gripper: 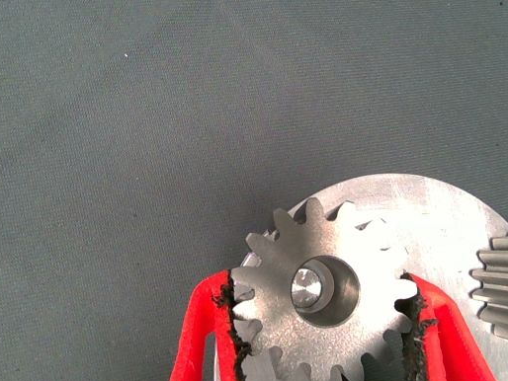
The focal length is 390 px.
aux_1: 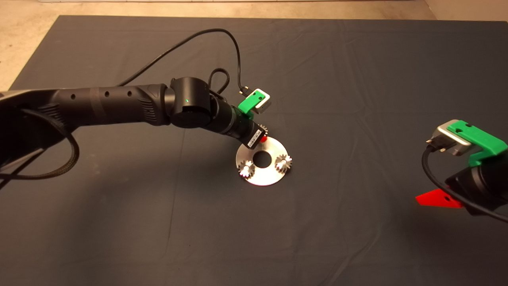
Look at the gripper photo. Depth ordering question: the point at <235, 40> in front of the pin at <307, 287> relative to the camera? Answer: no
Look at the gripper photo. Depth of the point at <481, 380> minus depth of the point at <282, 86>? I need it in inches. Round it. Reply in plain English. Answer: My estimate is -3 in.
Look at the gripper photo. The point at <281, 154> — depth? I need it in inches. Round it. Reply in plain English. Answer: Its depth is about 6 in.
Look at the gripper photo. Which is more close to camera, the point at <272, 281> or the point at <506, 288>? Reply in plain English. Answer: The point at <272, 281>, I think.
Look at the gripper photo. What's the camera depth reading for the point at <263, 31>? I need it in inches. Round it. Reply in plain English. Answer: I'd estimate 6 in.
